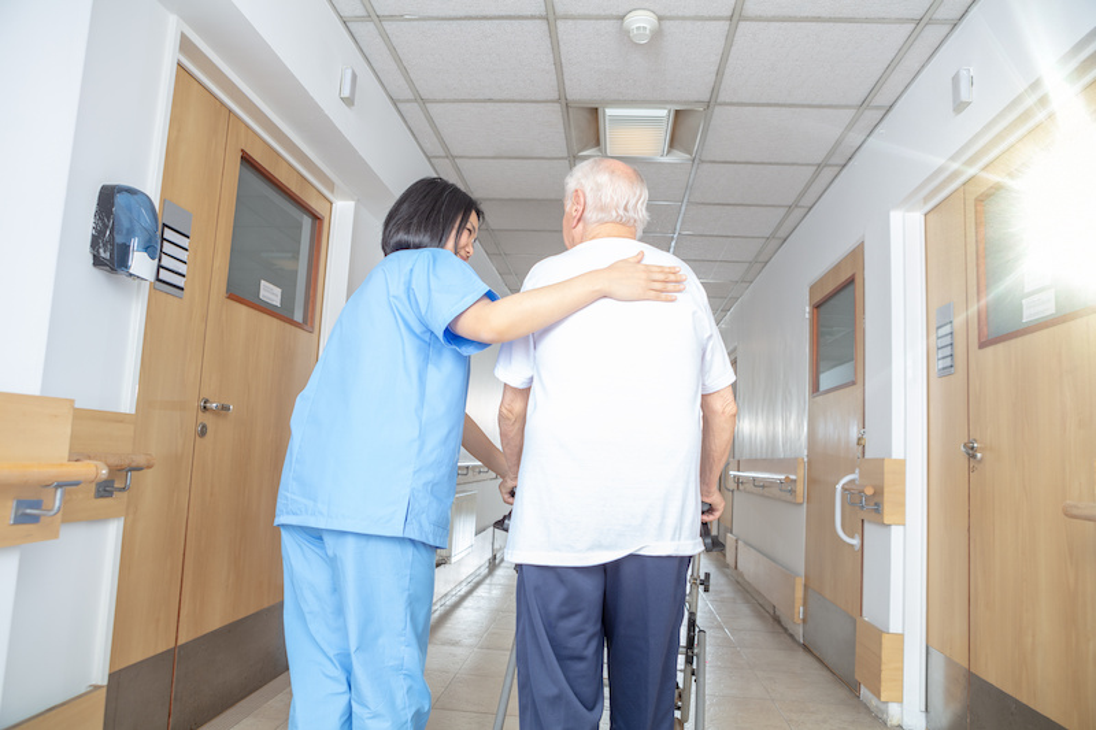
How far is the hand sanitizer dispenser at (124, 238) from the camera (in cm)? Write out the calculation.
Opposite edges: (124, 184), (124, 275)
True span ≈ 23.1 cm
Span in pixels = 275 - 184 = 91 px
Focal length ≈ 730 px
Depth = focal length * true span / span in pixels = 730 * 23.1 / 91 = 185.3 cm
